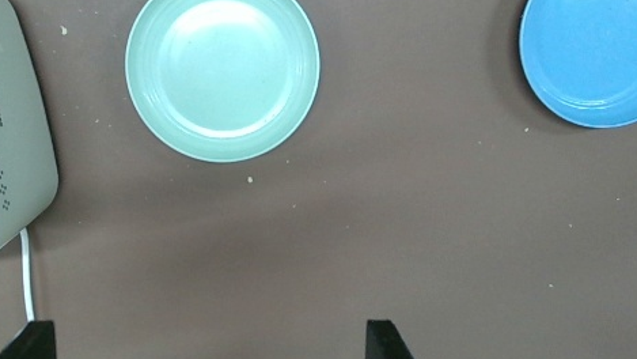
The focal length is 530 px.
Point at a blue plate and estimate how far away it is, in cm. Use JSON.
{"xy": [599, 21], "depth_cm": 55.6}
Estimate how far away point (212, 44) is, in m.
0.55
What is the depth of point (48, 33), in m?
0.55
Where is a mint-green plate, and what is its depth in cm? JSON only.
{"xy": [222, 45], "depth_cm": 55.3}
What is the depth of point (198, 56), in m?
0.56
